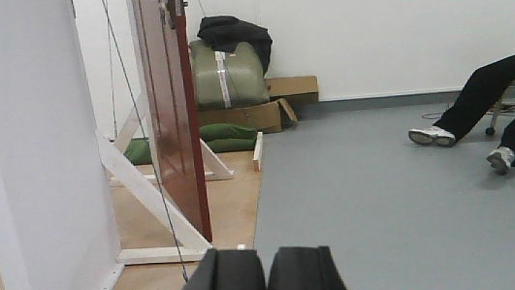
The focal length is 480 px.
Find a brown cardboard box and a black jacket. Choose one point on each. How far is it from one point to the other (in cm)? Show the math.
Brown cardboard box: pixel (294, 91), depth ≈ 391.0 cm
Black jacket: pixel (232, 34), depth ≈ 381.4 cm
Difference in the image plane ≈ 66.6 cm
Depth difference = 391.0 − 381.4 = 9.6 cm
Distance = √(difference in the image plane² + depth difference²) = √(66.6² + 9.6²) = 67.3 cm
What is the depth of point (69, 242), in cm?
154.6
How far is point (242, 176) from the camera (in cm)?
284.0
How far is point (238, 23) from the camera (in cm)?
383.7
